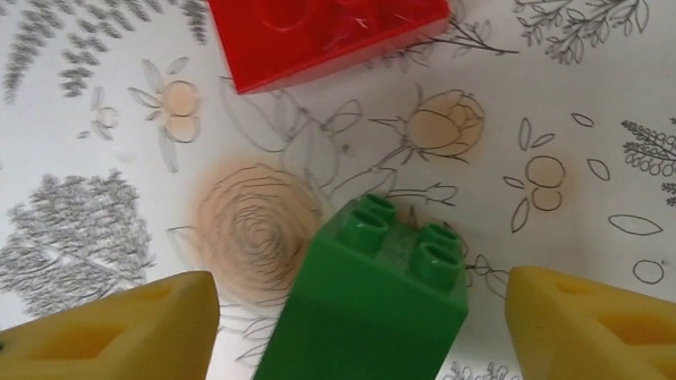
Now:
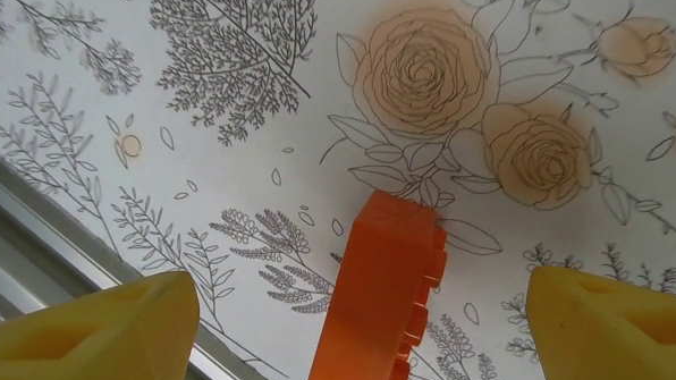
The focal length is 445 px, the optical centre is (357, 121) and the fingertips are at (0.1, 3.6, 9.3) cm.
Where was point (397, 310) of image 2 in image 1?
out of view
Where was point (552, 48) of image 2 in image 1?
[368, 160]
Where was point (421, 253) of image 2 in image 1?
out of view
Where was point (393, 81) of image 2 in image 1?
[237, 254]
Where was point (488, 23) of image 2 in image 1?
[297, 161]
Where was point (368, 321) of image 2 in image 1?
out of view
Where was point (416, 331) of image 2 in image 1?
out of view
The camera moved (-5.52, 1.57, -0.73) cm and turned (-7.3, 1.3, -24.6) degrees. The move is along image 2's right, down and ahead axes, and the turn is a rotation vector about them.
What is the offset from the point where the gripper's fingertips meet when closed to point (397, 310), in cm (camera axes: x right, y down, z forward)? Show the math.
Same point in image 1: out of view, so can't triangulate
Depth ≈ 10.2 cm
Right of the camera = (x - centre x) × depth / focal length = (397 - 357) × 10.2 / 445 = 0.9 cm
Down from the camera = (y - centre y) × depth / focal length = (310 - 121) × 10.2 / 445 = 4.3 cm
Offset = (right, down, depth) - fingertips = (0.9, 4.3, 10.2) - (0.1, 3.6, 9.3) = (0.8, 0.7, 0.9) cm
Would the fingertips close on that exact spot? maybe
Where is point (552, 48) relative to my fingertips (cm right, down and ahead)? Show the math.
Same point in image 1: (368, 160)
Lens distortion: small
Corrected for the turn = (368, 160) rotated by (7.3, -1.3, 24.6) degrees = (353, 104)
Disparity in x = 353 - 552 = -199 px
Pixels from centre = 353 - 357 = -4 px
Depth = (focal length × move right - pixels from centre × move ahead) / disparity = (445 × (-5.52) - (-4) × (-0.73)) / (-199) = (-2456.4 - 2.92) / (-199) = -2459.32 / (-199) = 12.4 cm
Right of the camera = (x - centre x) × depth / focal length = (552 - 357) × 12.4 / 445 = 5.4 cm
Down from the camera = (y - centre y) × depth / focal length = (48 - 121) × 12.4 / 445 = -2.0 cm
Offset = (right, down, depth) - fingertips = (5.4, -2.0, 12.4) - (0.1, 3.6, 9.3) = (5.3, -5.6, 3.1) cm
Would the fingertips close on that exact spot? no
